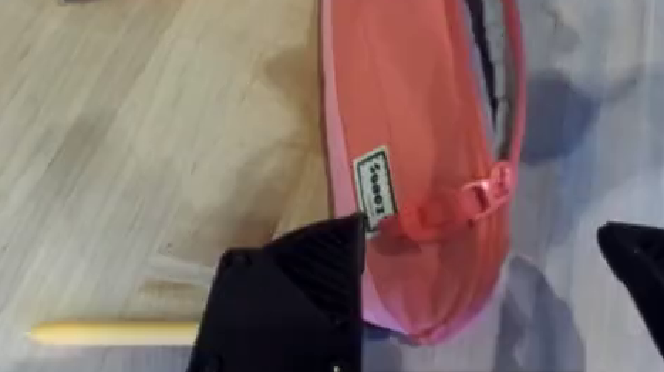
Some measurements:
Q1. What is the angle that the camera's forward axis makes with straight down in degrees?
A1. approx. 24°

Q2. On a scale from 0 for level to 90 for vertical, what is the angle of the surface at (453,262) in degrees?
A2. approx. 67°

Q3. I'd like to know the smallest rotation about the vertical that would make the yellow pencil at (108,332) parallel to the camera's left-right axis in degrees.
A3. approx. 0°

